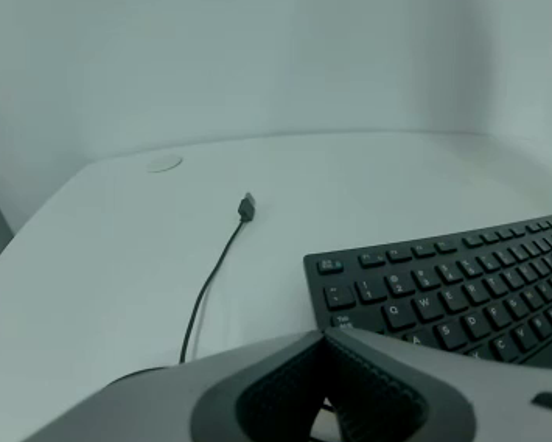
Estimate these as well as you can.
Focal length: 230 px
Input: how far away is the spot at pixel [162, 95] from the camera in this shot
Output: About 370 mm from the camera.
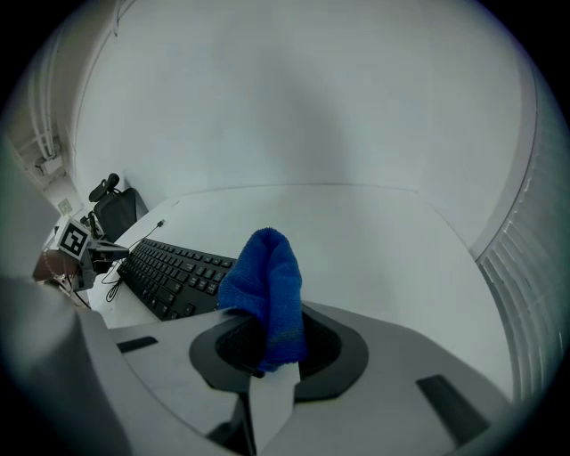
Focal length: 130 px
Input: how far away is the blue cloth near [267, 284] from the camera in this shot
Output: About 96 mm from the camera.
